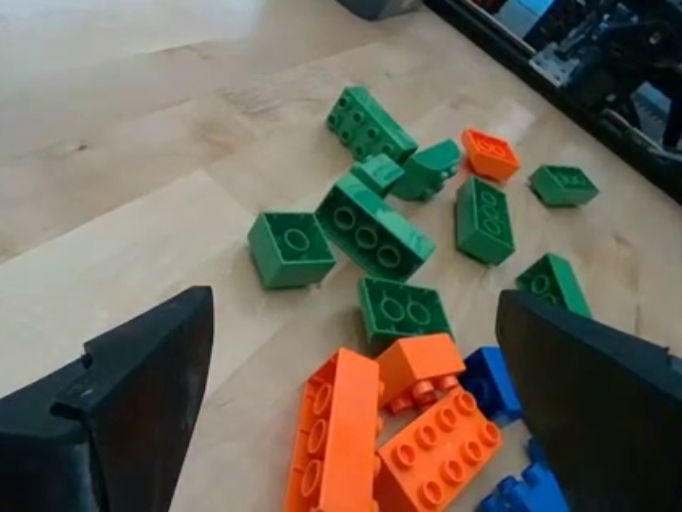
The left/right displacement of the blue block near (485,380) relative to the tool tip is 75 millimetres to the right.
The gap between the jaw tips and the orange block near (338,428) is about 96 millimetres.
In the pointing direction, the distance still to close between the jaws and the blue block near (485,380) is 112 millimetres.
